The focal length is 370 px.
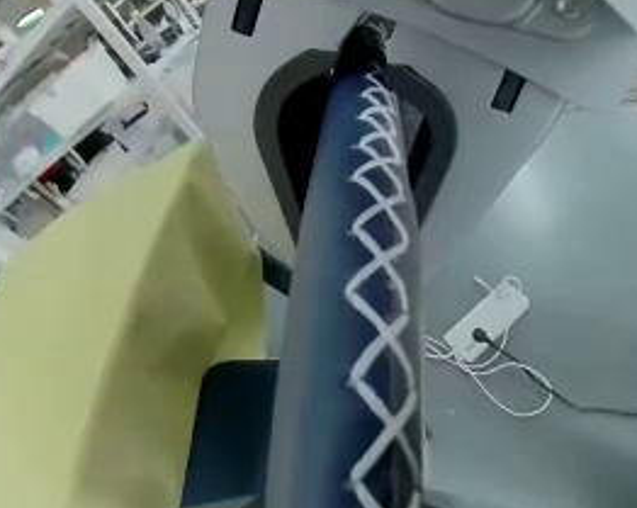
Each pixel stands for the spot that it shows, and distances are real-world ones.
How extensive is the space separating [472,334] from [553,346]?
0.634 feet

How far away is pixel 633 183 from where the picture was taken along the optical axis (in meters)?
0.92

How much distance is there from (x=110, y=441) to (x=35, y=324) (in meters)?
0.25

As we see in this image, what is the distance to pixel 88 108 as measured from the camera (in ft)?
4.42

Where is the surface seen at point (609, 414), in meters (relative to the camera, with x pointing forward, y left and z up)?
(0.598, -0.611, -0.317)

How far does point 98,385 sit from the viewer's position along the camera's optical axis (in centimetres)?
22.9

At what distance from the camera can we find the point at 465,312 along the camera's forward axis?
2.965ft

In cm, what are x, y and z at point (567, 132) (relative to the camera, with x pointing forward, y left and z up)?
(118.1, -89.5, 46.8)

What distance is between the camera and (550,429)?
0.64 metres

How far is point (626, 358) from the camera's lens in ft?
2.13

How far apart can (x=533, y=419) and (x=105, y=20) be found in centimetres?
174.4

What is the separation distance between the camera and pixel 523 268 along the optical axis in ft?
2.98

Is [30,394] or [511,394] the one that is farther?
[511,394]

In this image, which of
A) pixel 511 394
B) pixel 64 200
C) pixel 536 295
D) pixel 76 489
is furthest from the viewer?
pixel 64 200

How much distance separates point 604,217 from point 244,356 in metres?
1.05

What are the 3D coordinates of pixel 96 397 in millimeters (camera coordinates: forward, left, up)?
(223, 157, -96)

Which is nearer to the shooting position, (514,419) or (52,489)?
(52,489)

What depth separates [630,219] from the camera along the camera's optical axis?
85.3 centimetres

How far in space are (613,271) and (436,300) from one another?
47.6 centimetres

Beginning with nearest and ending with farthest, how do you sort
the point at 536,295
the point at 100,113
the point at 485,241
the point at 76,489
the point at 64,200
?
the point at 76,489
the point at 536,295
the point at 485,241
the point at 100,113
the point at 64,200

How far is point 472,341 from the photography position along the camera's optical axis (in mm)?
837

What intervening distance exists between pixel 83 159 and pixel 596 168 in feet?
9.65

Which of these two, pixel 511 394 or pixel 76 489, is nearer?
pixel 76 489
